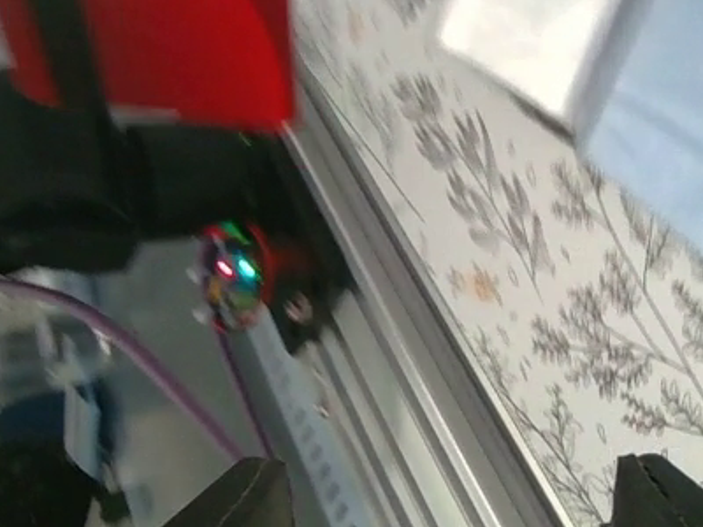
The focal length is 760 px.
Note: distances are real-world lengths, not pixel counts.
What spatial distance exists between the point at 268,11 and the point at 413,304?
0.209 m

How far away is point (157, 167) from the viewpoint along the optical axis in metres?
0.367

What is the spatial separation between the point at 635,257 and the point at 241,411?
1.013 ft

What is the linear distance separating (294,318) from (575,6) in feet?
0.725

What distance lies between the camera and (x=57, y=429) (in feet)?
2.675

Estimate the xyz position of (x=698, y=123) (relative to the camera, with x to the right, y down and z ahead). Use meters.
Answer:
(0.086, -0.035, 0.177)

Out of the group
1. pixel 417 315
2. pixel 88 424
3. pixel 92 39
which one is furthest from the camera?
pixel 88 424

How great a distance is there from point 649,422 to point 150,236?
24.5cm

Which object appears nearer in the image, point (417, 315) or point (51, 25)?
point (51, 25)

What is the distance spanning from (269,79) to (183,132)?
26.2 centimetres

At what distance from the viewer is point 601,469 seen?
0.782ft

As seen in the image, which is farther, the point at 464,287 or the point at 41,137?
the point at 41,137

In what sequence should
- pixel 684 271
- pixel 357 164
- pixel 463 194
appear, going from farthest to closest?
pixel 357 164, pixel 463 194, pixel 684 271

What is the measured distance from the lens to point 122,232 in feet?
1.148

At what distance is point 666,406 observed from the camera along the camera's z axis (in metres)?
0.212

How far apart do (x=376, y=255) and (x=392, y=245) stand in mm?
14

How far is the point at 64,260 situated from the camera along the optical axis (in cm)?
35.0

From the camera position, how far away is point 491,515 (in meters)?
0.286

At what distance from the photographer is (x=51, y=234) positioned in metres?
0.332

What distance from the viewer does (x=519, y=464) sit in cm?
27.3

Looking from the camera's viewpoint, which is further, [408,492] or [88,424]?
[88,424]

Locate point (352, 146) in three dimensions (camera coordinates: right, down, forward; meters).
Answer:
(0.001, -0.053, 0.342)

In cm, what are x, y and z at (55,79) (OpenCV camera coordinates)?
(-5.2, -3.3, 14.1)
